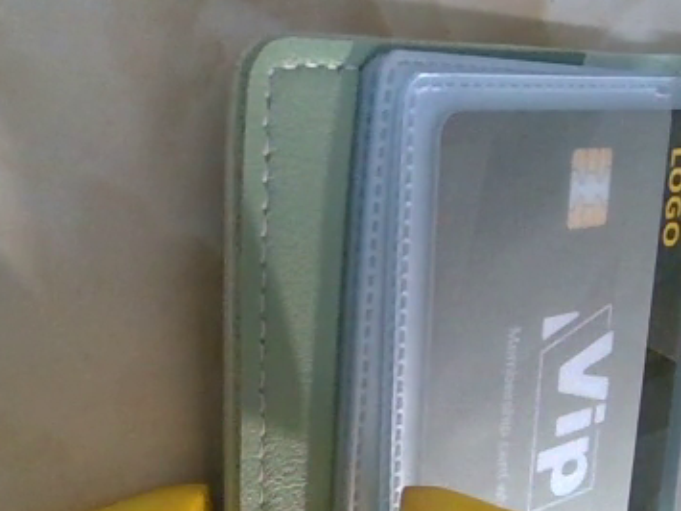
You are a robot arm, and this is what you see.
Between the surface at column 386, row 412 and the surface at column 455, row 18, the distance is 54 millimeters.
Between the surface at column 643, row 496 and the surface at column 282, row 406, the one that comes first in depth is the surface at column 282, row 406.
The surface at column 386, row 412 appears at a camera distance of 92 millimeters.
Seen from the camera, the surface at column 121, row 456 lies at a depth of 86 millimeters.
